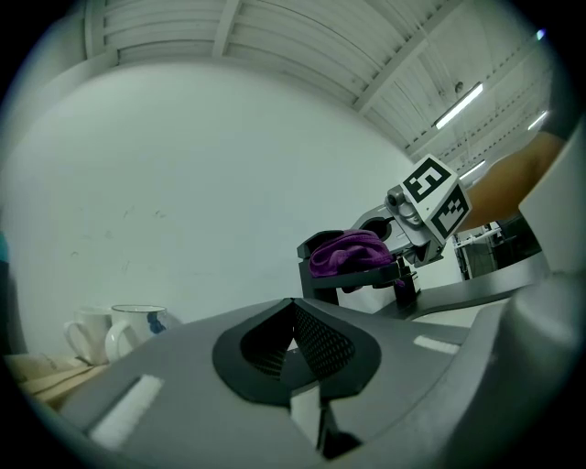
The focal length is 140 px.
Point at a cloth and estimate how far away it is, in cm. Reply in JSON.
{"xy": [347, 253], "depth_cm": 15.2}
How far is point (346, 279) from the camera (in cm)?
14.2
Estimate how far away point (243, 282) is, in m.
0.218
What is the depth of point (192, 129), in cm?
28.5
